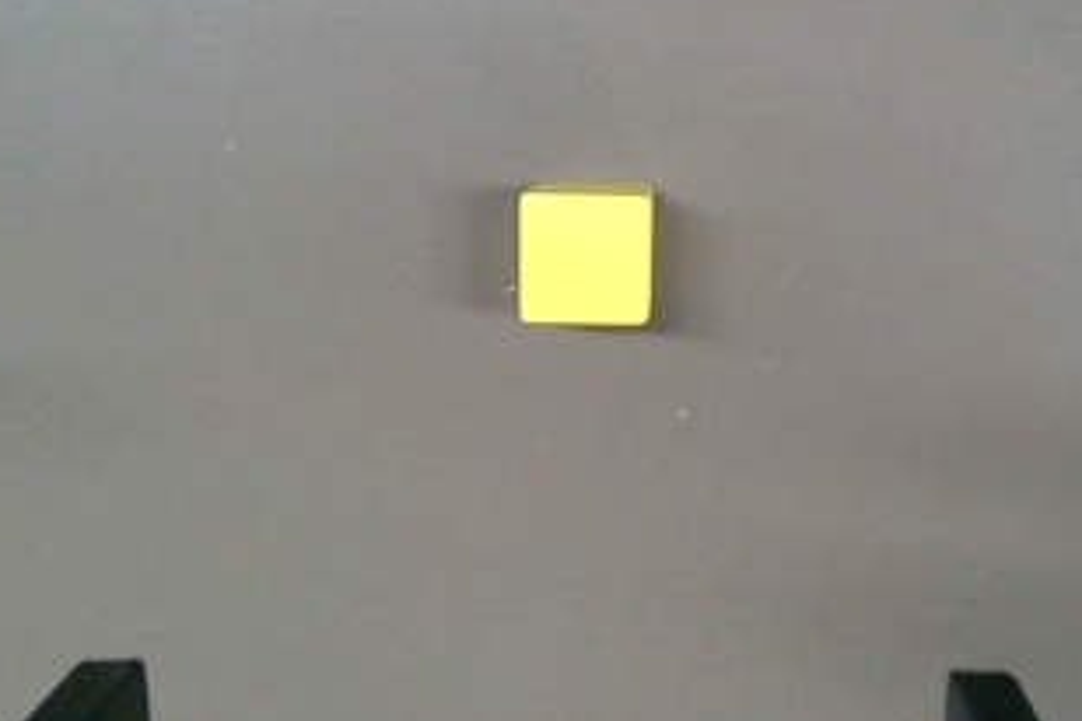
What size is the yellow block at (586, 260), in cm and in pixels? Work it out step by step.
True span ≈ 5.4 cm
Endpoints: (586, 187), (586, 323)
Apparent span = 323 − 187 = 136 px
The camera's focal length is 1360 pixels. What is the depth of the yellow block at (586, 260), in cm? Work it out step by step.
Distance = focal length × true span / apparent span = 1360 × 5.4 / 136 = 54.0 cm
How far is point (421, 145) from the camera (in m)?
0.564
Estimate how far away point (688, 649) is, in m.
0.585
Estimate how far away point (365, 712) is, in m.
0.593
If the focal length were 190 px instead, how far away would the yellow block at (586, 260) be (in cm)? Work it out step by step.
Distance = focal length × true span / apparent span = 190 × 5.4 / 136 = 7.5 cm
